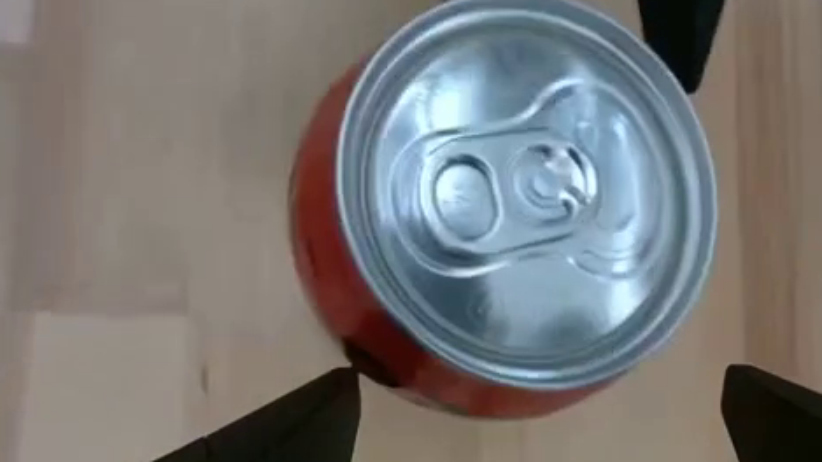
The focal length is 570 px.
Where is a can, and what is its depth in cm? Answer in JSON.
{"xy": [505, 191], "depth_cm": 8.9}
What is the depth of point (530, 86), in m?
0.09
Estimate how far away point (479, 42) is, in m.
0.09
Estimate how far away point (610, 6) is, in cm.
22.8
